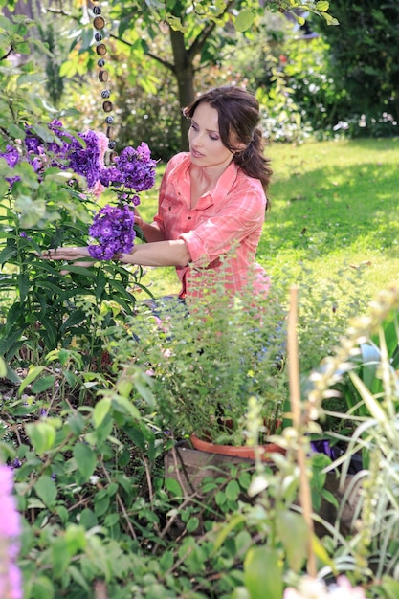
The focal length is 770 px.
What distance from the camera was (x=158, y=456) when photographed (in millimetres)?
2266

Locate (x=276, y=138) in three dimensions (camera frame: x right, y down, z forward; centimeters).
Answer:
(100, -212, 1008)

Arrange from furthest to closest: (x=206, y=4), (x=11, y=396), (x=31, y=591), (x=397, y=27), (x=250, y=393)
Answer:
(x=397, y=27), (x=206, y=4), (x=11, y=396), (x=250, y=393), (x=31, y=591)

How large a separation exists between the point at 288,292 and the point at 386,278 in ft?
7.46

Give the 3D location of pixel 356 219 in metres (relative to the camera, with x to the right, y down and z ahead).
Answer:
(1.21, -0.61, 5.90)

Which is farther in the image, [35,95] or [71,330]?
[71,330]

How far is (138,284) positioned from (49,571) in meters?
1.39

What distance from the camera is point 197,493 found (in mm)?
1904

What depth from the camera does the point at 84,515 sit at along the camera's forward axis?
1.74 metres

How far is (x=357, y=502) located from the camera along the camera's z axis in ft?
5.87

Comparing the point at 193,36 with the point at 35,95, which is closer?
the point at 35,95

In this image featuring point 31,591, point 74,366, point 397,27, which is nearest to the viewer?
point 31,591

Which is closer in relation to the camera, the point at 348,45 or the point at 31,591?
the point at 31,591

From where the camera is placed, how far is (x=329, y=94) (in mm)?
10711

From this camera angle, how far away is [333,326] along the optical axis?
2.15 meters

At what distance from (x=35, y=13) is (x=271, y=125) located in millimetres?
3970

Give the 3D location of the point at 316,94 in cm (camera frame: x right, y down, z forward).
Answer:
(165, -290, 1087)

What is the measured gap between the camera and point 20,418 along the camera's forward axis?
2.68 m

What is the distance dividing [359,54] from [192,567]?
924 centimetres

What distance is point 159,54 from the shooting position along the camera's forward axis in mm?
9742

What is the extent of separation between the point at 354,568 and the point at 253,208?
5.77 feet

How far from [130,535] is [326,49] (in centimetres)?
967

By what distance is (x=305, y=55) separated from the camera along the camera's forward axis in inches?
443
